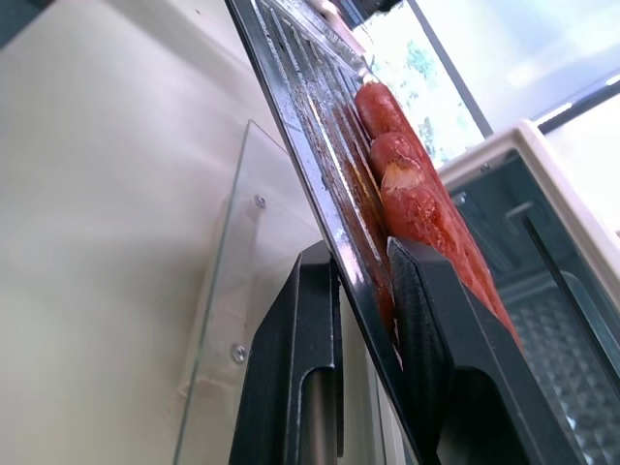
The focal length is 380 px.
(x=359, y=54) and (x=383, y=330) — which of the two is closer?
(x=383, y=330)

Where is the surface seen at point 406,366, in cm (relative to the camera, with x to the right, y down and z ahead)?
(1.9, 2.6, 7.3)

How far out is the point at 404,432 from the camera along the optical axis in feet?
0.221

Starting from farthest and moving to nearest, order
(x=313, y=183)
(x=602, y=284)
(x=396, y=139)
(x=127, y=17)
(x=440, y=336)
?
(x=127, y=17), (x=602, y=284), (x=396, y=139), (x=313, y=183), (x=440, y=336)

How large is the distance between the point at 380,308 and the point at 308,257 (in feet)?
0.065

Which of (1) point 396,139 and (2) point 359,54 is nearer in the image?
(1) point 396,139

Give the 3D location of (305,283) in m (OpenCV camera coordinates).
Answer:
(0.000, 0.010, 0.076)

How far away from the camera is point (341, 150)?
12.4 centimetres

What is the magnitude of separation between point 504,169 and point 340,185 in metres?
0.219

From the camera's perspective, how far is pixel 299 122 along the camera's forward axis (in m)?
0.105

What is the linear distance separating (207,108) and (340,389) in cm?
32.8

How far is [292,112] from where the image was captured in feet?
0.338

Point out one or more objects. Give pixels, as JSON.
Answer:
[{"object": "door", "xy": [218, 321]}]

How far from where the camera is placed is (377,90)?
15.5cm

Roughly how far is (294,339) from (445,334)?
0.024 meters

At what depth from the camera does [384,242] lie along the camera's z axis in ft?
0.367

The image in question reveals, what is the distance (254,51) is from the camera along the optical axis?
10.0cm

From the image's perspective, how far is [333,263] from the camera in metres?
0.086
